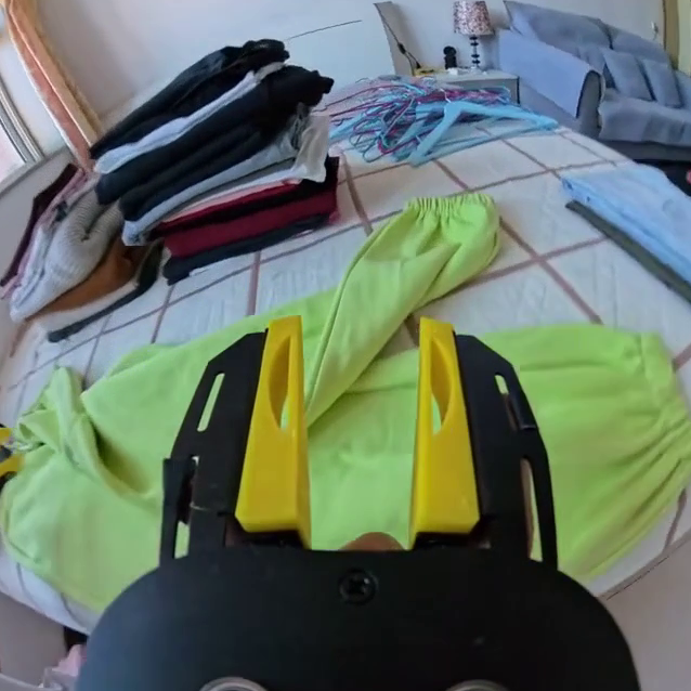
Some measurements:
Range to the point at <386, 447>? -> Around 10.4 in
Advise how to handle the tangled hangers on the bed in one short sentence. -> Lift one hanger at a time and ease it free gently so the others don't get dragged along.
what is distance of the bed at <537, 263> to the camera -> Around 13.9 in
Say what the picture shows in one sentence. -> The picture shows a black and yellow gripper above a lime-green garment on a bed, with folded clothes and hangers around it.
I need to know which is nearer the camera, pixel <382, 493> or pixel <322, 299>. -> Pixel <382, 493>
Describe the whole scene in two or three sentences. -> A black gripper with yellow fingertips is held over a bright lime-green garment spread on a bed with a pale, line-patterned cover. Stacks of folded clothes and a pile of blue and purple hangers sit further back on the bed. Behind it are a small table with a lamp, a greyish-blue sofa and, on the left, a peach-coloured curtain.
